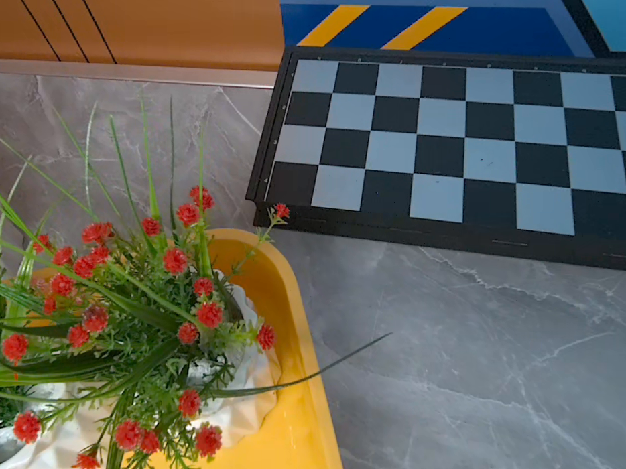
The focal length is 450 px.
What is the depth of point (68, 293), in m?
0.19
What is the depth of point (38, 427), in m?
0.18
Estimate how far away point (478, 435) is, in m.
0.29
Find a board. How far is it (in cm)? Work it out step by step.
Location: (482, 149)
Endpoints: (482, 251), (506, 57)
Apparent span = √((506 − 482)² + (251 − 57)²) = 195 px
Real span ≈ 16.0 cm
Depth = focal length × real span / apparent span = 450 × 16.0 / 195 = 36.9 cm
